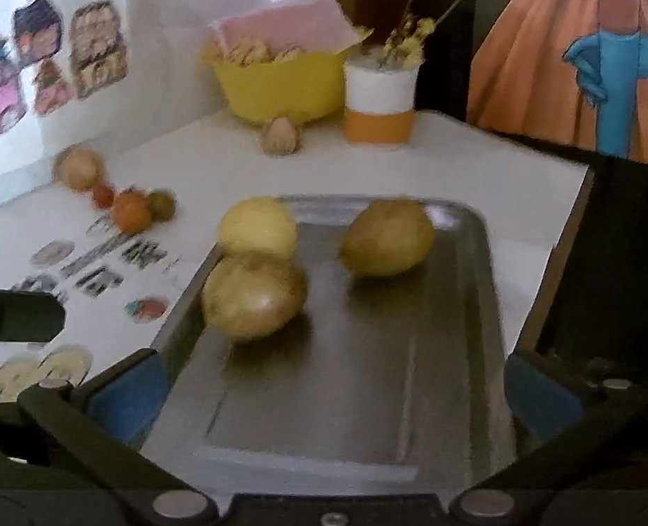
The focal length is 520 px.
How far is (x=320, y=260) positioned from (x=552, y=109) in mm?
630

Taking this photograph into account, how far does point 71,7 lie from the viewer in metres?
0.451

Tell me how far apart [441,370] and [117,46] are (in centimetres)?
48.6

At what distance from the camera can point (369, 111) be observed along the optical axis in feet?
1.818

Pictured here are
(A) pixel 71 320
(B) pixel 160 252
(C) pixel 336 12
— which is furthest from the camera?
(C) pixel 336 12

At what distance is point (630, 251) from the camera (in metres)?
0.877

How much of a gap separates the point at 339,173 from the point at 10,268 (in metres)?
0.327

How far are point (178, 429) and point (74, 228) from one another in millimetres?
262

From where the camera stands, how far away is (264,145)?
22.38 inches

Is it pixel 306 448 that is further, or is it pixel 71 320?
pixel 71 320

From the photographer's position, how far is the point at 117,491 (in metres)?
0.059

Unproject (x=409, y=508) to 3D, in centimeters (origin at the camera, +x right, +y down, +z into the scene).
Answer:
(1.0, 2.9, 5.7)

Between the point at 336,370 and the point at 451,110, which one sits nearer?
the point at 336,370

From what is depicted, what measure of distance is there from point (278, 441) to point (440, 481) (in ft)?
0.273

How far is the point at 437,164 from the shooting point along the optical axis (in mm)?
544

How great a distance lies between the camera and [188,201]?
484 mm

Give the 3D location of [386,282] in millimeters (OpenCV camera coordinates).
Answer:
(44, 14, 367)

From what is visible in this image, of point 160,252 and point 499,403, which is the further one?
point 160,252

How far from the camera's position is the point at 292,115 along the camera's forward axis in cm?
59.8

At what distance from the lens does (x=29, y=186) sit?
0.494m

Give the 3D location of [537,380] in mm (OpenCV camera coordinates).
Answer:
(46, 26, 106)

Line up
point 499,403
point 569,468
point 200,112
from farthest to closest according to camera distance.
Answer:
point 200,112
point 499,403
point 569,468

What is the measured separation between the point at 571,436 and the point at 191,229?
40.0 centimetres
